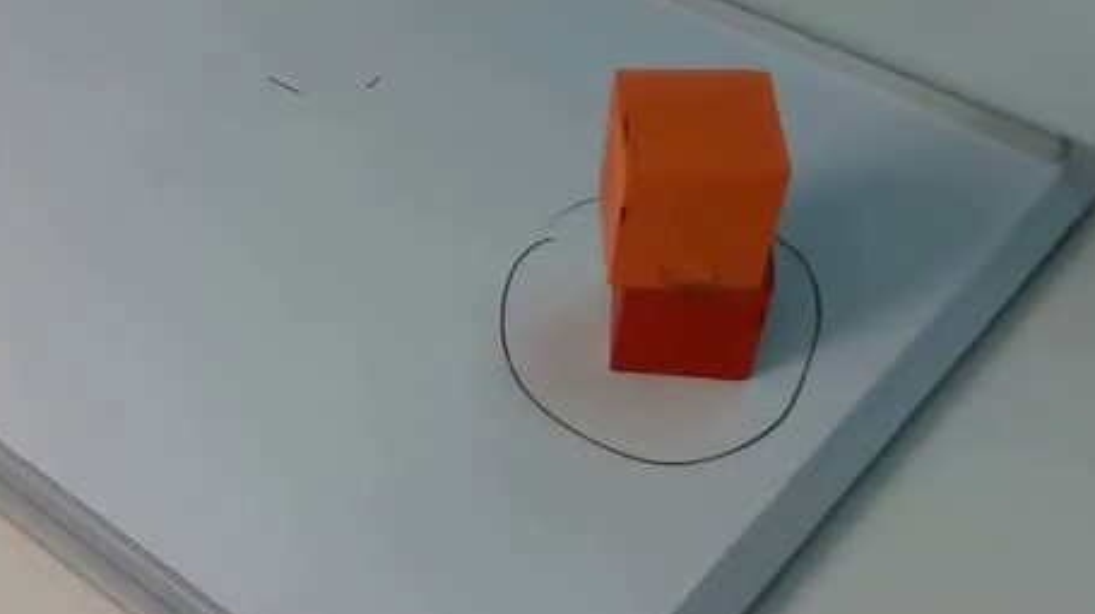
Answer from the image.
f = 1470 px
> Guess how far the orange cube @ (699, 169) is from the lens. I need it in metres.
~0.453 metres
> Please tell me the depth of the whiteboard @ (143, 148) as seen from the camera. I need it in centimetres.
~61.5 centimetres
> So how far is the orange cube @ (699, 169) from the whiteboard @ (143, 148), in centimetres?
~26.6 centimetres
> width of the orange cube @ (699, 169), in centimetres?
~6.2 centimetres
